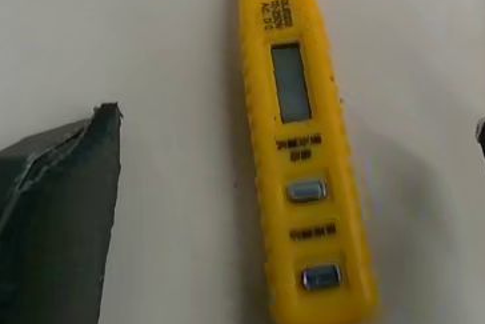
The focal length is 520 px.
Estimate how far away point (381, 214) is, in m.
0.102
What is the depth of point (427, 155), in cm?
11.0
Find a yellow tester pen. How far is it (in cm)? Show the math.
Position in the image: (289, 86)
Endpoints: (246, 81), (330, 69)
Size in pixels = sqrt((330 - 246)^2 + (81 - 69)^2) = 85 px
Physical size ≈ 1.6 cm
Distance = focal length * physical size / size in pixels = 520 * 1.6 / 85 = 9.8 cm
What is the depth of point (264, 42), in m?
0.102
